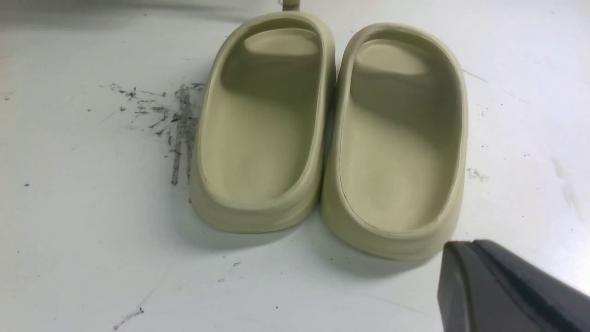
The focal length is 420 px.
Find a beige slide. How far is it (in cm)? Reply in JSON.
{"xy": [392, 196], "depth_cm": 27.4}
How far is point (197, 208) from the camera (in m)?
0.274
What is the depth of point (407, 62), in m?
0.331
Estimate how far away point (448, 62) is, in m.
0.311
